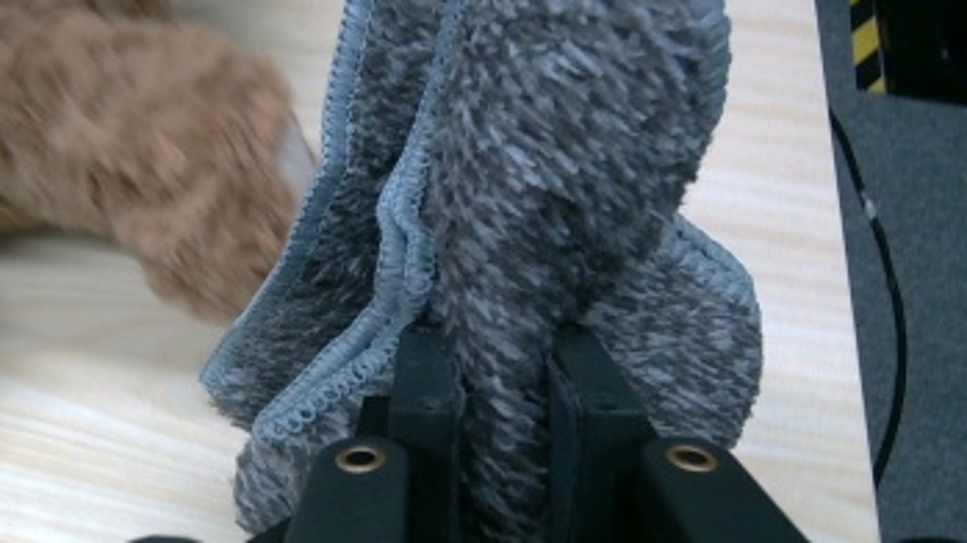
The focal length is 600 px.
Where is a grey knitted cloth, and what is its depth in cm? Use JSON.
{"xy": [525, 106], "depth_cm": 7.8}
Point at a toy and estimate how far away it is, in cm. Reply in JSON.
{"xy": [59, 109], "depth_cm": 18.4}
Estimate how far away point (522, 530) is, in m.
0.087
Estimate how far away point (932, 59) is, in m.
1.175
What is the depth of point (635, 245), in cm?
8.8
